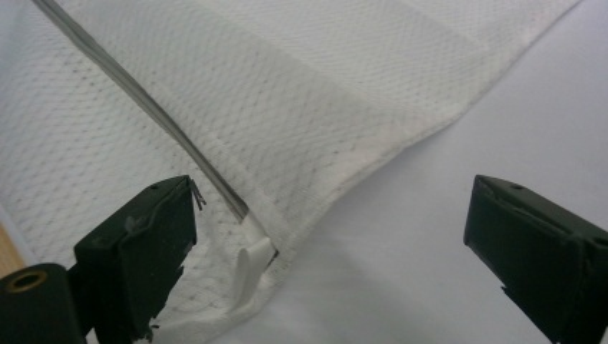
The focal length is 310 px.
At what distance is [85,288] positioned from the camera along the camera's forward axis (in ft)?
0.198

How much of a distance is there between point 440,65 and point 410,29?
0.044m

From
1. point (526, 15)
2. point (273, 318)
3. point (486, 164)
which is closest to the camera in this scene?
point (273, 318)

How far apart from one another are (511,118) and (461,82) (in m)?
0.041

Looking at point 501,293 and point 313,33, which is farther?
point 313,33

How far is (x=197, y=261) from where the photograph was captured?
145 mm

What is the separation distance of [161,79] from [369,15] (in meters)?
0.172

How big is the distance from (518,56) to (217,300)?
0.882 ft

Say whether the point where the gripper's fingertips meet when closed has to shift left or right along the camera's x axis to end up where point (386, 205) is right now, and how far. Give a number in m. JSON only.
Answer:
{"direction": "right", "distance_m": 0.036}

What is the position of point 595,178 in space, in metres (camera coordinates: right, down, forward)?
(0.175, 0.004, 0.185)

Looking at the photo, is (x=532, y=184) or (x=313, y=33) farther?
(x=313, y=33)

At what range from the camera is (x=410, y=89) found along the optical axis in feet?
0.698

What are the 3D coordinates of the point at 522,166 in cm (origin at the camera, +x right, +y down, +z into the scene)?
(13.2, -0.3, 18.6)

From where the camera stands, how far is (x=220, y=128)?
175 mm

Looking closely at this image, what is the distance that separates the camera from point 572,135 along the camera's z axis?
0.201 m

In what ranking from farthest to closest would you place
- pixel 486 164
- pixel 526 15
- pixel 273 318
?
pixel 526 15 > pixel 486 164 > pixel 273 318

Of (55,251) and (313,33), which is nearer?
(55,251)

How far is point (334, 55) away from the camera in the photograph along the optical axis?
0.228m

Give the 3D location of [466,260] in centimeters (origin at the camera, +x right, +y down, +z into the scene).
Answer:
(8.3, 4.5, 15.7)

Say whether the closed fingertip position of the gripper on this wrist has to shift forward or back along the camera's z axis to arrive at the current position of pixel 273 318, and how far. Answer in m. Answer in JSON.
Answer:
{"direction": "forward", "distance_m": 0.028}

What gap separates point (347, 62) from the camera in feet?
0.739

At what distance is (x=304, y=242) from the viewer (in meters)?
0.157

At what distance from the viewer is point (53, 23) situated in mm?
223

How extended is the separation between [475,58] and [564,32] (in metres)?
0.094

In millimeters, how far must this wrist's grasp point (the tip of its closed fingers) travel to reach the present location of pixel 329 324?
69

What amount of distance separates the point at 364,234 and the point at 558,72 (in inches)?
8.02

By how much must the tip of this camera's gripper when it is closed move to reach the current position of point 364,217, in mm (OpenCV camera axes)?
(24, 18, 54)
